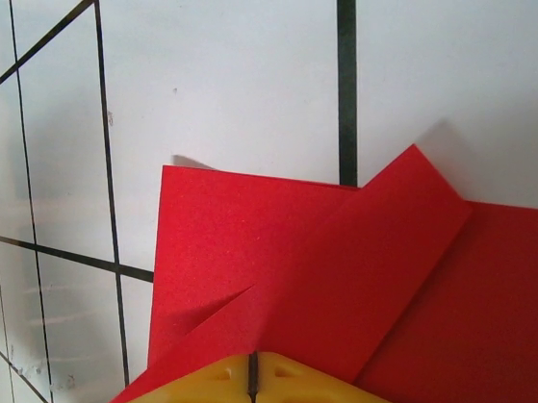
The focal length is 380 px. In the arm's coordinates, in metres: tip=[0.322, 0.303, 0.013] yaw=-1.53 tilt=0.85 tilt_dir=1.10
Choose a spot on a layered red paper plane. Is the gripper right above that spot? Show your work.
Layered red paper plane: pixel (410, 290)
Where the gripper would land: (265, 370)
Offset right in the image ≈ 0.037 m
Offset up in the image ≈ 0.027 m
Image right, in the arm's axes = (cos(yaw), sin(yaw)) = (cos(-1.53), sin(-1.53)) = (0.041, -0.999)
Image up, in the arm's axes = (-sin(yaw), cos(yaw)) = (0.999, 0.041)
Move = offset right · image right + offset up · image up = 0.037 · (0.041, -0.999) + 0.027 · (0.999, 0.041) = (0.028, -0.036) m
New position = tip + move = (0.322, 0.303) + (0.028, -0.036) = (0.350, 0.267) m
Length of the move = √(0.028² + (-0.036)²) = 0.046 m
Lined up (within 0.02 m)? 0.046 ≥ 0.02, so no
